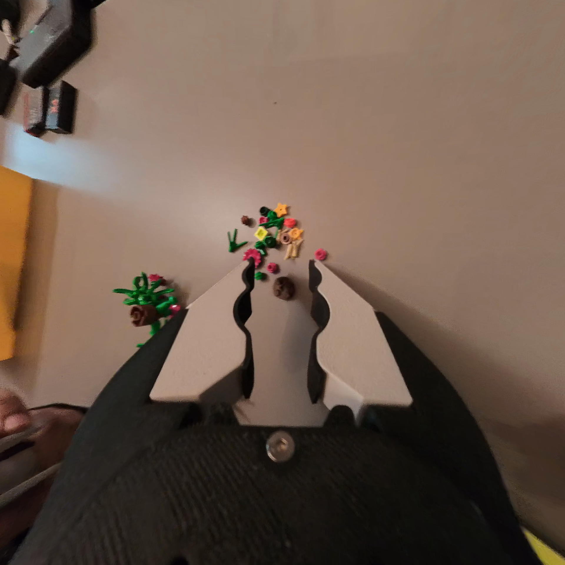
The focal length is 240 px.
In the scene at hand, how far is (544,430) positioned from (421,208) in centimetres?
12.0

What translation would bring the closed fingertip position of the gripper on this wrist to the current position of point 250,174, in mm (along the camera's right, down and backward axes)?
(-25, -69, -31)

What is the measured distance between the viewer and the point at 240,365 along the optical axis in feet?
0.234

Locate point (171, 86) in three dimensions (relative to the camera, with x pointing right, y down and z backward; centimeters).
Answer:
(-10.5, -18.6, -22.5)

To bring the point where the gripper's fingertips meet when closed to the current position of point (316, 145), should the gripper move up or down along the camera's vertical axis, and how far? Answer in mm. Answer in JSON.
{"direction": "up", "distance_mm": 79}

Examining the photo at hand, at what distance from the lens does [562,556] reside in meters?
0.104

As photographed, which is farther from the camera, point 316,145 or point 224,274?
point 224,274

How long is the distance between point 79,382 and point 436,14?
0.440 metres

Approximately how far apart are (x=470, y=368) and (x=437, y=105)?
0.472ft

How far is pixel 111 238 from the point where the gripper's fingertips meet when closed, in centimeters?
21.5

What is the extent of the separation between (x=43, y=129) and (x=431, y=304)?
1.651 ft

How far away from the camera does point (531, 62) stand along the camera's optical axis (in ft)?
0.383

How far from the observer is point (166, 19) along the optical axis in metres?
0.231

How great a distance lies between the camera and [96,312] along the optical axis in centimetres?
26.3

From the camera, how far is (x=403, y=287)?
0.136 metres

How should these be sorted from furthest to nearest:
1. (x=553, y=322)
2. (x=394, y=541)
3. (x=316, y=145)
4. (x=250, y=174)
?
(x=250, y=174)
(x=316, y=145)
(x=553, y=322)
(x=394, y=541)

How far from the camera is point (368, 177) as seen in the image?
147 mm

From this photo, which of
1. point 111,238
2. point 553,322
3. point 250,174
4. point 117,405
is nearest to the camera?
point 117,405

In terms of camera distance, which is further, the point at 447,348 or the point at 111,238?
the point at 111,238

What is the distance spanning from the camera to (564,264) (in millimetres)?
109

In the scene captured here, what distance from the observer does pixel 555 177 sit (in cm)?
11.1

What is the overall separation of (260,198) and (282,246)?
0.042 meters

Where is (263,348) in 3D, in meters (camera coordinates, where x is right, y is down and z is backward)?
(-0.014, 0.048, -0.173)

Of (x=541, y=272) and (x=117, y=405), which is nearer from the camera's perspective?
(x=117, y=405)

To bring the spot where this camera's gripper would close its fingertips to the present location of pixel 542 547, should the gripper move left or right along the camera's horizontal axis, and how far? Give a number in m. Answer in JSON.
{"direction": "right", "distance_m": 0.110}

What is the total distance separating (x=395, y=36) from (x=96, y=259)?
32.7 centimetres

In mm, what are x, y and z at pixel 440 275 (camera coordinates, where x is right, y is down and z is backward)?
(86, -4, -129)
